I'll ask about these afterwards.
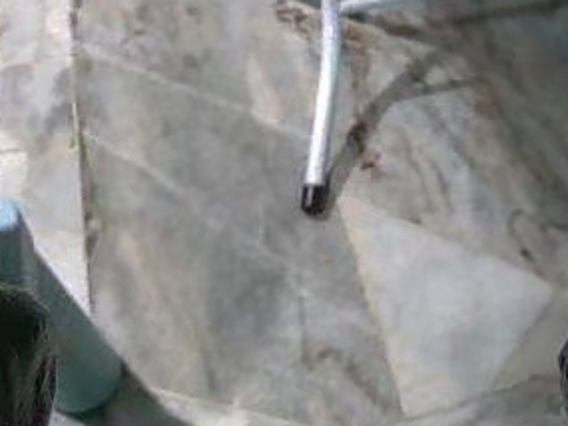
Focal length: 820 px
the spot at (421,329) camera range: 854mm
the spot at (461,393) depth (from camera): 806mm
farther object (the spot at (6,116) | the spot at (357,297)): The spot at (6,116)
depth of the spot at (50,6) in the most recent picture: 1219mm
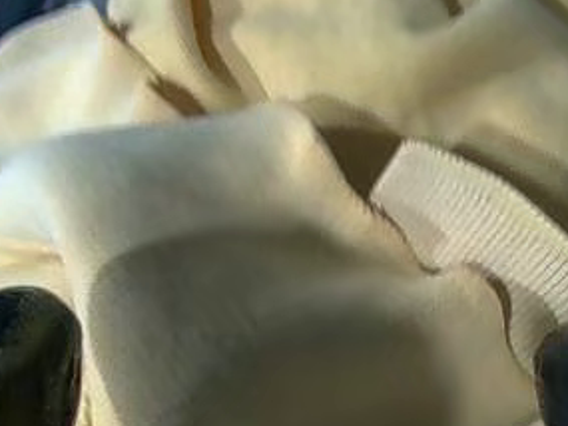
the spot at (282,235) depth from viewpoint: 124mm
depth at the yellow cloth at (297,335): 111mm
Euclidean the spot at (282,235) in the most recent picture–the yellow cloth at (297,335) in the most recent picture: 19mm
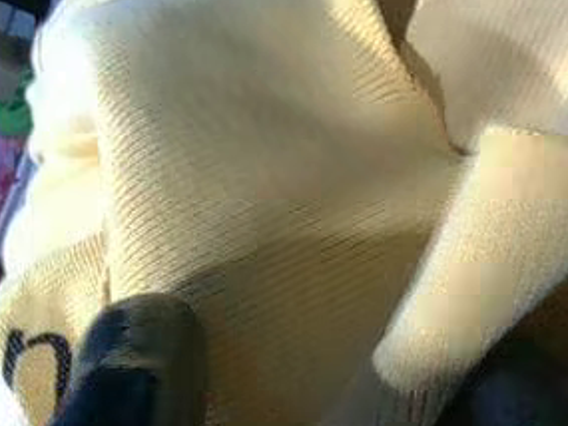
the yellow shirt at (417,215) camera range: 105mm
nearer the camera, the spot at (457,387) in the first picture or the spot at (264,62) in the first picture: The spot at (457,387) in the first picture
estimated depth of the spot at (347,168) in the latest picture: 108mm
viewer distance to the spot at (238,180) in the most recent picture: 103mm
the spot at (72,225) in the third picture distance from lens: 160mm
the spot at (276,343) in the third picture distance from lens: 97mm
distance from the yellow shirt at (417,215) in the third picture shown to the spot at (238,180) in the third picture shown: 24mm
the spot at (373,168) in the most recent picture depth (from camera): 109mm
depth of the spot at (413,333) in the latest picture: 80mm
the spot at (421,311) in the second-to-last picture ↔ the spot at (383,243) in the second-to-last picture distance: 14mm
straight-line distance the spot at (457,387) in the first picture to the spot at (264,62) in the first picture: 536mm
